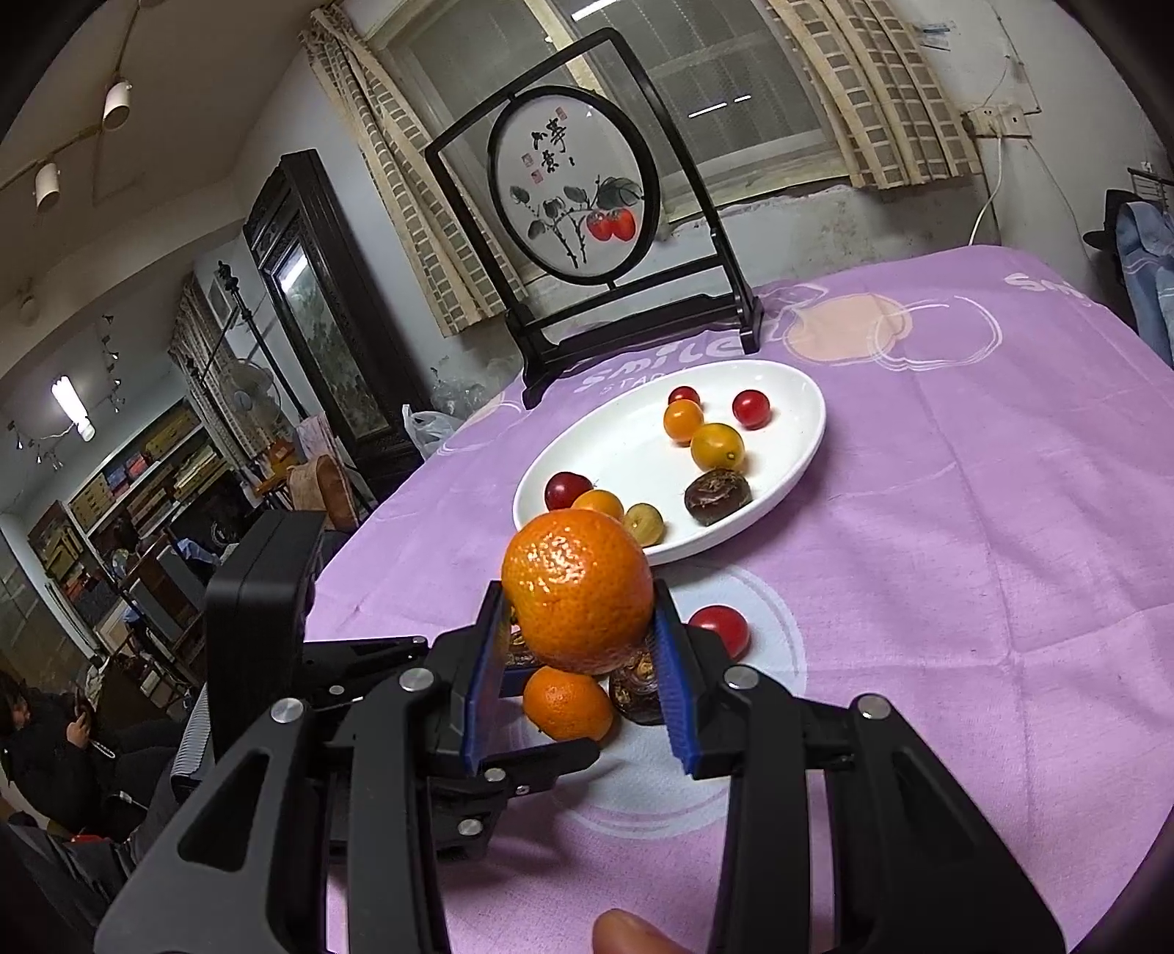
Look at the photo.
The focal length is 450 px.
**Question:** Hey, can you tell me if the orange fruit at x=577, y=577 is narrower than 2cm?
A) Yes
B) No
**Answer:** B

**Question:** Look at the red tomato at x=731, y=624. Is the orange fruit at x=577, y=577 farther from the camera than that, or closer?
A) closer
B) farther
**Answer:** A

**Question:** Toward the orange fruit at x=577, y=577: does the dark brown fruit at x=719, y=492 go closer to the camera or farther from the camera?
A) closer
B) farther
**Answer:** A

